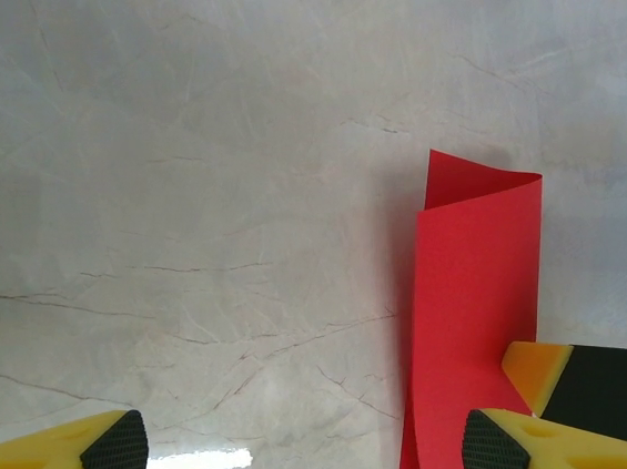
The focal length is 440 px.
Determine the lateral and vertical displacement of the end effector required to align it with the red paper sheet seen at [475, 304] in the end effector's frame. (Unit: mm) 86 mm right, then 38 mm down.
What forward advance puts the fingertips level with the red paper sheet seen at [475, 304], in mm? 116 mm.
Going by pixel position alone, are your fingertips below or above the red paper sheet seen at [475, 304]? Below.
